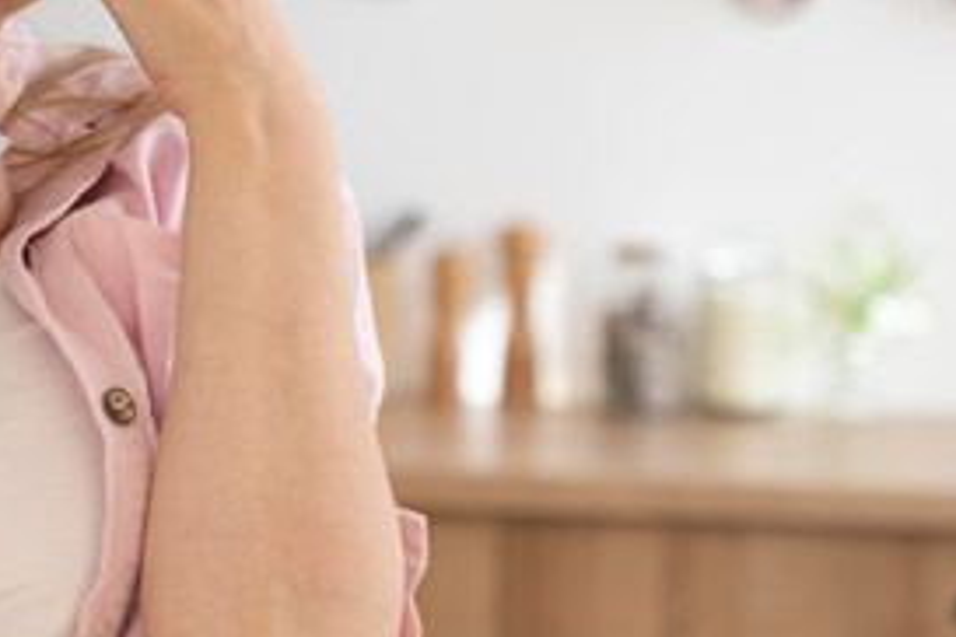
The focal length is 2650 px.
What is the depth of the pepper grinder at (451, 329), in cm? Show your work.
Edges: (454, 247), (448, 411)
Real size ≈ 19.4 cm
Apparent size = √((454 − 448)² + (411 − 247)²) = 164 px
Depth = focal length × real size ÷ apparent size = 2650 × 19.4 ÷ 164 = 313.5 cm
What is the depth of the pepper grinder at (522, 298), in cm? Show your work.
Edges: (522, 222), (522, 412)
Real size ≈ 22.6 cm
Apparent size = 412 − 222 = 190 px
Depth = focal length × real size ÷ apparent size = 2650 × 22.6 ÷ 190 = 315.2 cm
